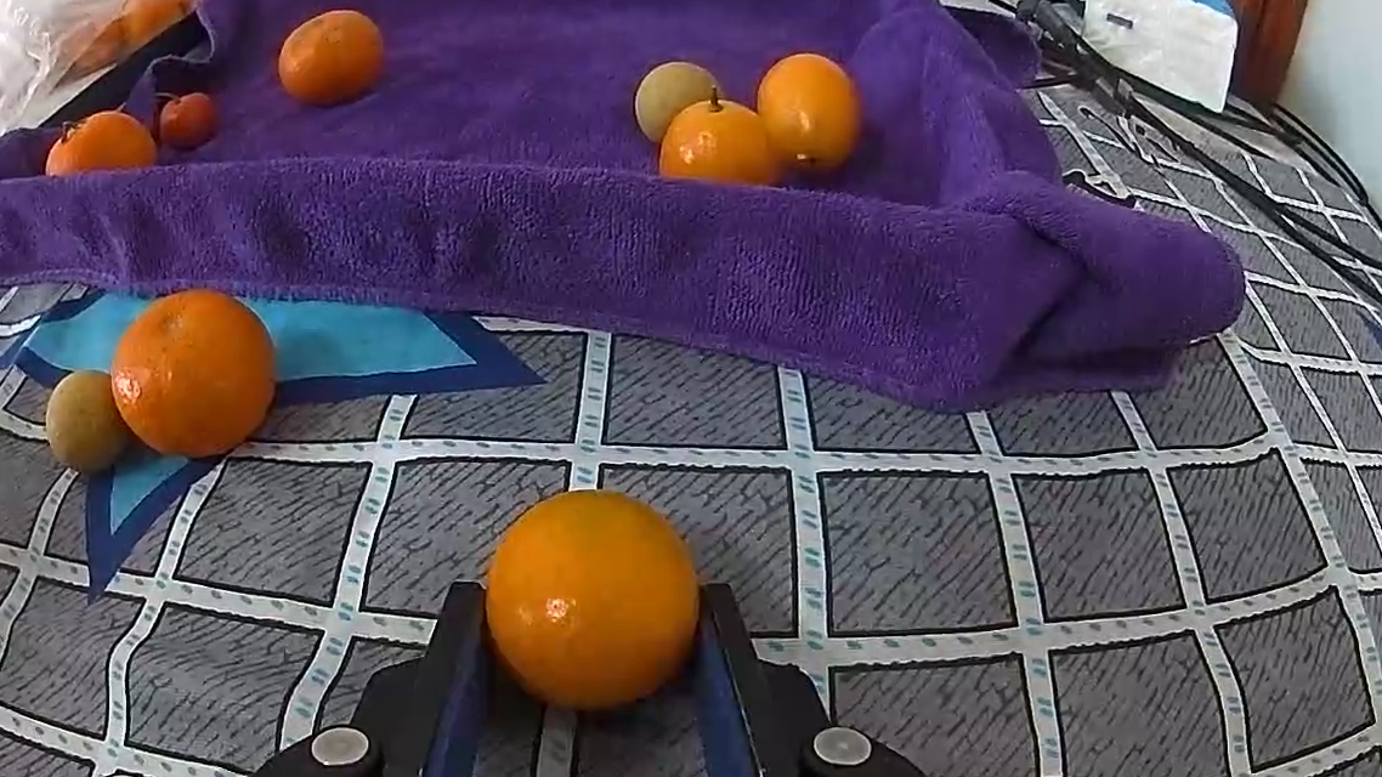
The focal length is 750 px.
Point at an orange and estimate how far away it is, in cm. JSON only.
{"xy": [592, 583], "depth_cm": 10.2}
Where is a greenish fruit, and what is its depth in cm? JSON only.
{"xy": [680, 84], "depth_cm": 20.4}
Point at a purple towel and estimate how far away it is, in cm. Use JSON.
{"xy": [942, 276], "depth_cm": 13.8}
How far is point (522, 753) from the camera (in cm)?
11.0
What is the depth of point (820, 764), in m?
0.074
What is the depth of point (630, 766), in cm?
10.8
